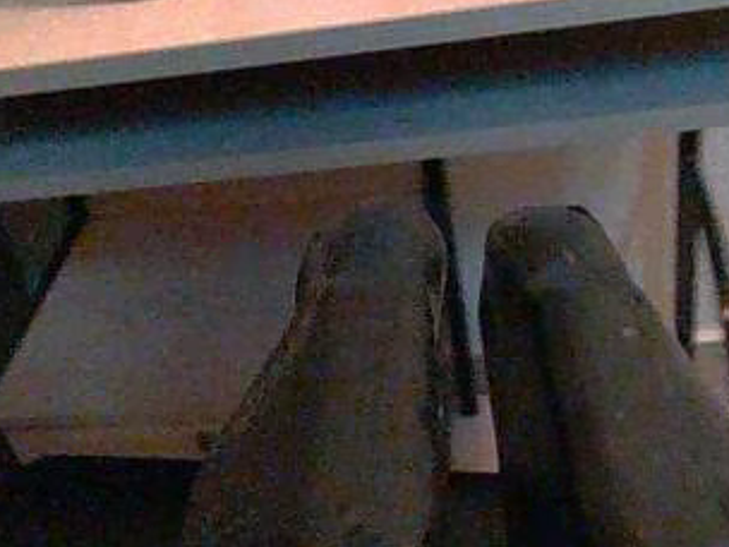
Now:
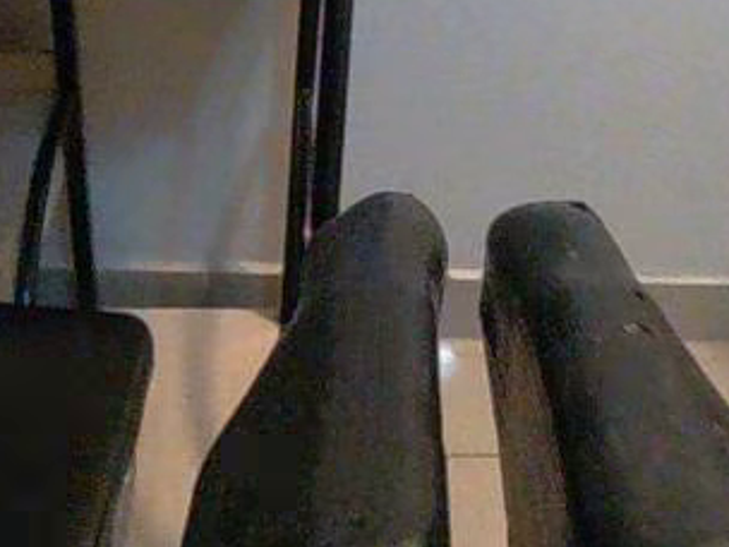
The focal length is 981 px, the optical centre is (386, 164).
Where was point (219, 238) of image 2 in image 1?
hidden
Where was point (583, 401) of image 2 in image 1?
on the gripper
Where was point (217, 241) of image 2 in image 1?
hidden
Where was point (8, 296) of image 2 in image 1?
hidden
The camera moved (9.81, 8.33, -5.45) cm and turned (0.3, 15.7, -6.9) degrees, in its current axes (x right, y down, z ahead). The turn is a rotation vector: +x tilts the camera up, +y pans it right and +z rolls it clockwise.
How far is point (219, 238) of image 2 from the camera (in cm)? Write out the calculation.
Same point in image 1: hidden, so can't triangulate
Depth ~ 106.5 cm
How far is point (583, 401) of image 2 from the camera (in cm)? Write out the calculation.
Same point in image 1: it moves with the camera, so can't triangulate
Depth ~ 6.5 cm
